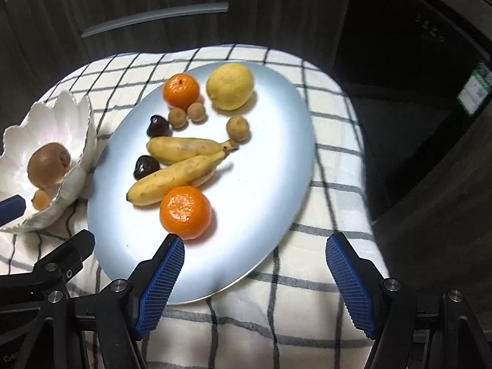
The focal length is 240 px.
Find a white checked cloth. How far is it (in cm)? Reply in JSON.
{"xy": [251, 345], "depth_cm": 15.8}
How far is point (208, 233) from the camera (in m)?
0.212
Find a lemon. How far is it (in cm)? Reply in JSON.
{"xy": [230, 86], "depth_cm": 25.6}
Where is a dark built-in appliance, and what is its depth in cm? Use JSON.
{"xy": [427, 60], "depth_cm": 33.9}
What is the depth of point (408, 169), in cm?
45.4
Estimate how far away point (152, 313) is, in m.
0.066
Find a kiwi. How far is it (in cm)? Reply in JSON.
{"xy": [48, 164], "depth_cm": 19.4}
